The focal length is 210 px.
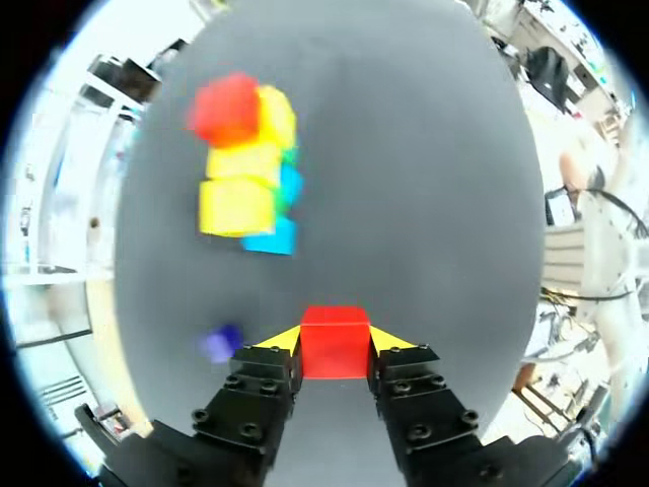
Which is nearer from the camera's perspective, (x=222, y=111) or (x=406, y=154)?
(x=222, y=111)

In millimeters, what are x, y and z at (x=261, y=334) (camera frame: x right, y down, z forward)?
(-76, 90, 201)

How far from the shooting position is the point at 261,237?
16.9 cm

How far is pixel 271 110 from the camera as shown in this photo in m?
0.107

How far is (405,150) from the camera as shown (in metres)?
0.188

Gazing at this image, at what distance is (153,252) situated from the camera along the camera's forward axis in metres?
0.221

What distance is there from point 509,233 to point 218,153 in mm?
274

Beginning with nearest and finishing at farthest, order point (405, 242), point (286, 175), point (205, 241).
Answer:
point (286, 175) → point (405, 242) → point (205, 241)

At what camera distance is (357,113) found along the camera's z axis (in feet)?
0.632

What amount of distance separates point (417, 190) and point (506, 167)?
0.127 metres

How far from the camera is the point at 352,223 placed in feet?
0.632

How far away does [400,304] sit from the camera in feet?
0.614

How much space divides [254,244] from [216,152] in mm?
83

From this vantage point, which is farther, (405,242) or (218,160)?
(405,242)

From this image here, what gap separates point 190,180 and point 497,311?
1.284 feet

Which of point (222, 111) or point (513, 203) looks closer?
point (222, 111)

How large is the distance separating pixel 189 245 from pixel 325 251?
16.6 cm

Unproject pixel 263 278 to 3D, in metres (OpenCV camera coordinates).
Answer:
(-0.070, 0.030, 0.202)

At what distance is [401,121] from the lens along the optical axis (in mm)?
188

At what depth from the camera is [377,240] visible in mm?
190

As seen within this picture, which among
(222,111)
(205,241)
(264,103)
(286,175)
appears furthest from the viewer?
(205,241)

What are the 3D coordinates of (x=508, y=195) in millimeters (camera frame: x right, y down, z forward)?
(195, -59, 174)

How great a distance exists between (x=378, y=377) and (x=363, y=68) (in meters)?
0.299
